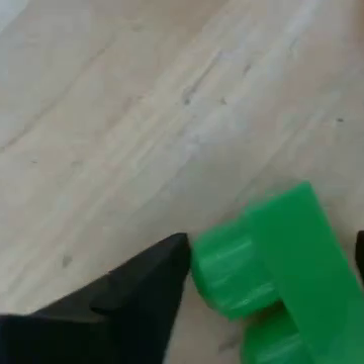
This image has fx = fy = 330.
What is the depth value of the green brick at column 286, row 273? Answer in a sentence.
The green brick at column 286, row 273 lies at roughly 7.9 centimeters from the camera.

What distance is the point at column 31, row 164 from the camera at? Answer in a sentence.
From the look of it, the point at column 31, row 164 is 11.3 centimeters from the camera.

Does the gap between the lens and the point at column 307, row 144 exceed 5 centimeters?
yes

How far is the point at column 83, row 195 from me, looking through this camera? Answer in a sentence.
In camera coordinates, the point at column 83, row 195 has a depth of 11.1 centimeters.

